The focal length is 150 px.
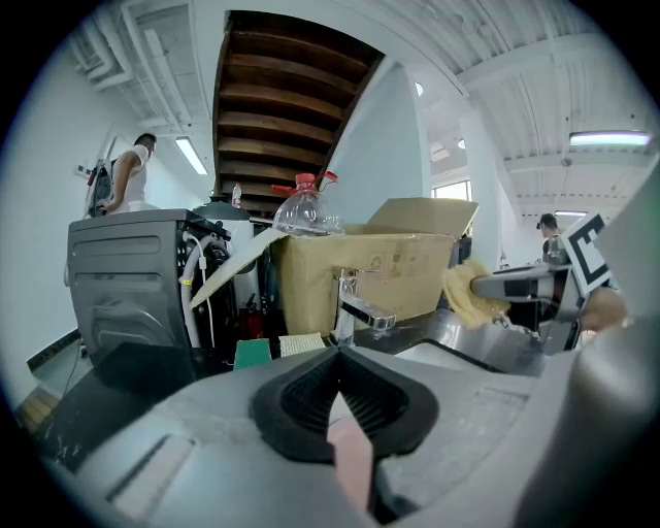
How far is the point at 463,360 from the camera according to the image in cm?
25.2

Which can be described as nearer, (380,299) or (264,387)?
(264,387)

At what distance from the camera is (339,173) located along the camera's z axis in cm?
159.7

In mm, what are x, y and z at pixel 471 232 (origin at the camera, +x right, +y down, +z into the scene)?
(1231, -304, 1104)

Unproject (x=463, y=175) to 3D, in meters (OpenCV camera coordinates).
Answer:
(3.564, -2.502, 3.172)

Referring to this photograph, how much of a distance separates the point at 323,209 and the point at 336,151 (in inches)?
60.28

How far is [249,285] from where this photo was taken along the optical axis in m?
1.082

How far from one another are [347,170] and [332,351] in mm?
1720

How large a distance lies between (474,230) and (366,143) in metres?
1.204

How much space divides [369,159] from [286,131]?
2.916ft

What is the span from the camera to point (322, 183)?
6.661ft

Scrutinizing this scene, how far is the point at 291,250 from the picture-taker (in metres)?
0.307

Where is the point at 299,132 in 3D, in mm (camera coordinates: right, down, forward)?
(-344, -1344, 1251)

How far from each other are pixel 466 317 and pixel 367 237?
236 millimetres

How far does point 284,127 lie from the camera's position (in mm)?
1185

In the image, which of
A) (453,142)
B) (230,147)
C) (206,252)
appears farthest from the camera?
(453,142)

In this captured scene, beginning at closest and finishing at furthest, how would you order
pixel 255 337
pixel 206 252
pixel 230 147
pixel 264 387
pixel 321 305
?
pixel 264 387 → pixel 321 305 → pixel 206 252 → pixel 255 337 → pixel 230 147

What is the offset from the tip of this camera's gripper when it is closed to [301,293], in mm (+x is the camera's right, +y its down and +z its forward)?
(-77, 4, 213)

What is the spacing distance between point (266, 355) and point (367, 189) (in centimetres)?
126.4

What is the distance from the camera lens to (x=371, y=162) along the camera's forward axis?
1093 mm

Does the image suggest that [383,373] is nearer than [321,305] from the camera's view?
Yes

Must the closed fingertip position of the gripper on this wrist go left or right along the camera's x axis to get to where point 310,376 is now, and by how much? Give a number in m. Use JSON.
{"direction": "left", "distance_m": 0.020}

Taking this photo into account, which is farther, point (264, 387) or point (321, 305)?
point (321, 305)

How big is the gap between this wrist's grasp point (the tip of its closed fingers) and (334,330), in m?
0.222

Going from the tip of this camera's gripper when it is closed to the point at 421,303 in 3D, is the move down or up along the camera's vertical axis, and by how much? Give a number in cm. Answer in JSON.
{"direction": "down", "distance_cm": 7.1}

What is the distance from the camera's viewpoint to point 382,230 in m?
0.783

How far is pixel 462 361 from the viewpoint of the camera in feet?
0.826
